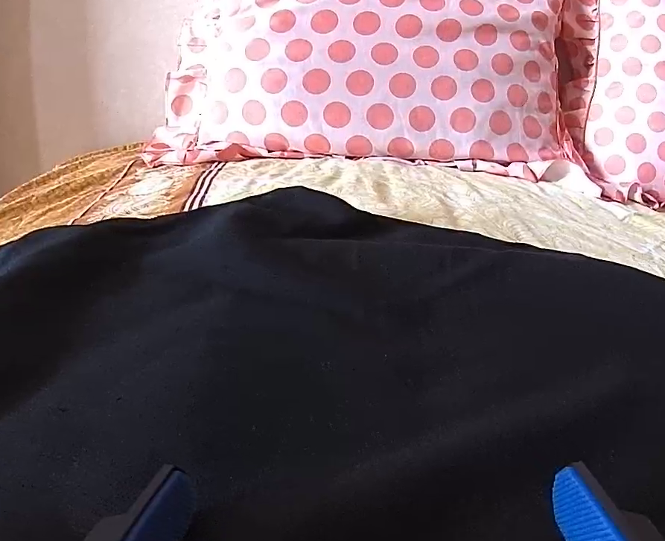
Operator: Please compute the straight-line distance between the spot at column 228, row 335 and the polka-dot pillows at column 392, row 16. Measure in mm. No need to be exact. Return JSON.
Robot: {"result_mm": 415}
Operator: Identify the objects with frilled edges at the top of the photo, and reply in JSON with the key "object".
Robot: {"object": "pillows"}
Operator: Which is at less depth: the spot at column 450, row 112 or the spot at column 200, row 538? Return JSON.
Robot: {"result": "spot at column 200, row 538"}
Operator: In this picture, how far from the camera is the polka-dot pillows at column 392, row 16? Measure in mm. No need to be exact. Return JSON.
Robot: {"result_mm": 443}
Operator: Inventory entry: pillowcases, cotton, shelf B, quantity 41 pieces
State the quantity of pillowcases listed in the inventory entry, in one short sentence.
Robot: The entry lists 41 pieces.
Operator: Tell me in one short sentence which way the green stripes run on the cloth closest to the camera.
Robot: The cloth closest to the camera is plain black, with no green stripes.
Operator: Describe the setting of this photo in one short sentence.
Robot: It shows a bed with a patterned cover and a black cloth spread over the near part.
